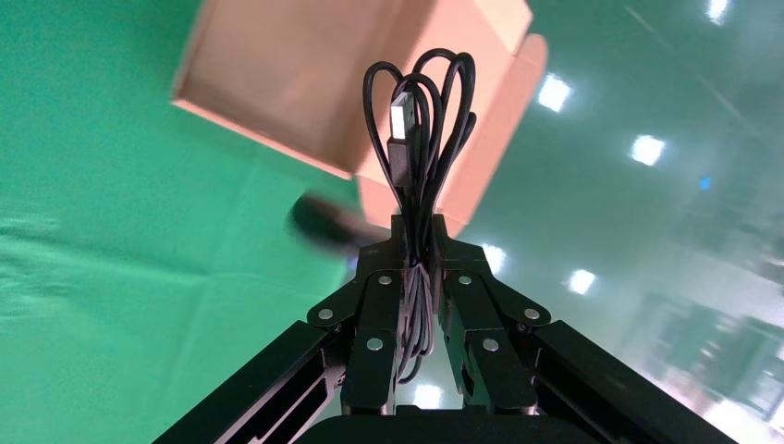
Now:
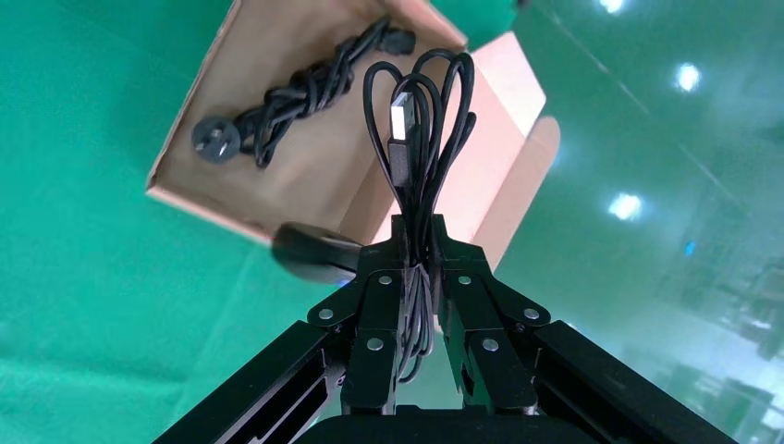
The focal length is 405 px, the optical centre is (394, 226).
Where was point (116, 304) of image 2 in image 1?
[147, 204]
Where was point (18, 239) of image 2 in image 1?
[58, 143]
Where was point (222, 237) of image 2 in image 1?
[234, 143]
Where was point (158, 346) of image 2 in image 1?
[187, 243]
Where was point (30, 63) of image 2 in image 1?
out of view
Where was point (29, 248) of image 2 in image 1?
[68, 151]
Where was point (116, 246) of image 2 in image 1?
[142, 151]
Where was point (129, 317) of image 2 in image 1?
[160, 216]
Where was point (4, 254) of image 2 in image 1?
[49, 157]
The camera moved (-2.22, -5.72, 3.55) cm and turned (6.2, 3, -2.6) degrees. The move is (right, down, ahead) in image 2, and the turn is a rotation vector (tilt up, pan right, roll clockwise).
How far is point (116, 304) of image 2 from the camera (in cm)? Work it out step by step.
In image 1: (147, 204)
Lens distortion: small
With the camera's turn undone = (147, 204) rotated by (-6.2, -3, 2.6) degrees = (118, 236)
Parallax in y = 236 − 304 = -68 px
Pixels from centre = 236 − 226 = 10 px
Depth = (focal length × move down − pixels from centre × move ahead) ÷ parallax = (405 × (-5.72) − 10 × 3.55) ÷ (-68) = (-2316.6 − 35.5) ÷ (-68) = -2352.1 ÷ (-68) = 34.6 cm
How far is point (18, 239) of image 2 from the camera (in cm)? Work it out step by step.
In image 1: (58, 143)
Lens distortion: small
With the camera's turn undone = (58, 143) rotated by (-6.2, -3, 2.6) degrees = (31, 169)
Parallax in y = 169 − 239 = -70 px
Pixels from centre = 169 − 226 = -57 px
Depth = (focal length × move down − pixels from centre × move ahead) ÷ parallax = (405 × (-5.72) − (-57) × 3.55) ÷ (-70) = (-2316.6 − (-202.35)) ÷ (-70) = -2114.25 ÷ (-70) = 30.2 cm
